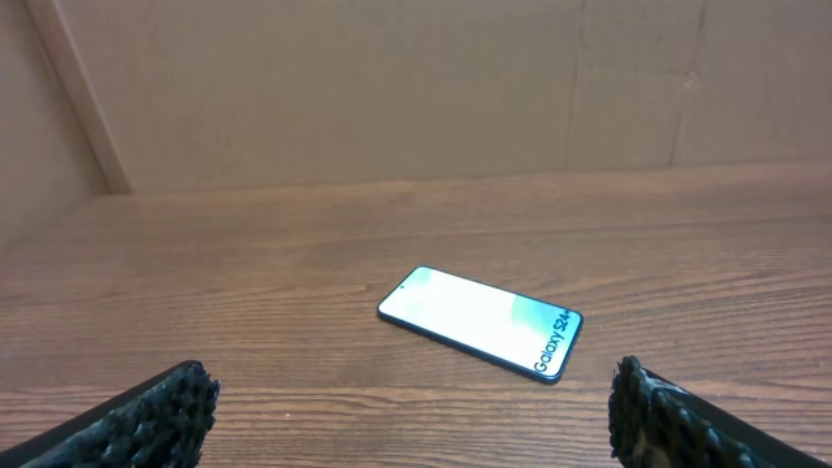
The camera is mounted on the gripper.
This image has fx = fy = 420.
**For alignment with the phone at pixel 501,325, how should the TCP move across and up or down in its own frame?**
Right by 6.6 cm; down by 13.9 cm

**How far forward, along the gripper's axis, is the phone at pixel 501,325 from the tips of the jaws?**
19.8 cm

